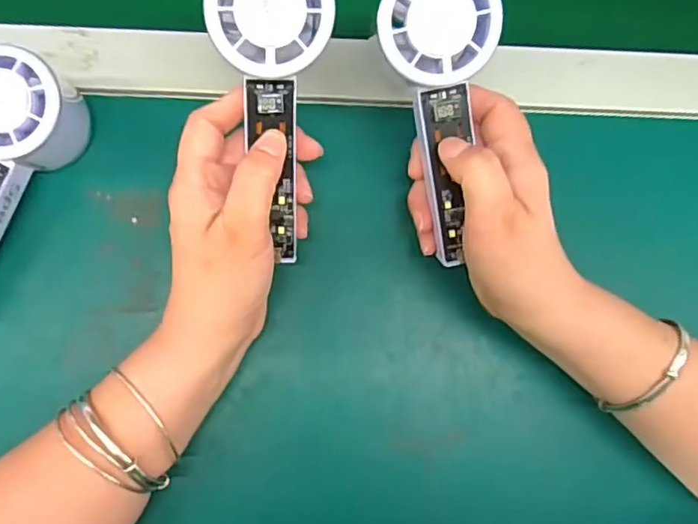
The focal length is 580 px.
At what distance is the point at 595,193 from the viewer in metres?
0.52

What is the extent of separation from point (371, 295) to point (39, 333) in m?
0.20

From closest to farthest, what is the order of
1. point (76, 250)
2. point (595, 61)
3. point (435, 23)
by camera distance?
1. point (435, 23)
2. point (76, 250)
3. point (595, 61)

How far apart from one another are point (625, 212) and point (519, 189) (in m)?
0.26

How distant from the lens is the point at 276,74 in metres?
0.27

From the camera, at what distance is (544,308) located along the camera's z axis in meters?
0.30

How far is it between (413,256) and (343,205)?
5.3 cm

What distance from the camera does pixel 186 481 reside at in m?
0.33

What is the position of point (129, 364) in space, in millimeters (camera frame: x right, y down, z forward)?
(-113, 53, 293)

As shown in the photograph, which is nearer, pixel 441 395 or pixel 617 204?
pixel 441 395

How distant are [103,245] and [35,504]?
0.15 meters

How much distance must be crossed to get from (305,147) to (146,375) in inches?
5.76

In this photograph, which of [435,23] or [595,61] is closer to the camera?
[435,23]

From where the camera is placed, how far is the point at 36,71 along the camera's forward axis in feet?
0.95

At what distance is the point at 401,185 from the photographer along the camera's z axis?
1.181 ft

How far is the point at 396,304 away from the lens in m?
0.36

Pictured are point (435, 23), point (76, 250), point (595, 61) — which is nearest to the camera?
point (435, 23)

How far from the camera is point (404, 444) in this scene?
0.35 meters

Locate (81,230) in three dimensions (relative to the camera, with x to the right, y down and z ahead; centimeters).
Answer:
(-16.4, -1.9, 34.5)

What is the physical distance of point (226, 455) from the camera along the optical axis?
0.34 m

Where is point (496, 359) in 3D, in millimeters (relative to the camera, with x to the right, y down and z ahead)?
(89, 60, 363)

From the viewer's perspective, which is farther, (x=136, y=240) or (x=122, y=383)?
(x=136, y=240)

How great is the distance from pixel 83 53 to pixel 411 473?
0.33m
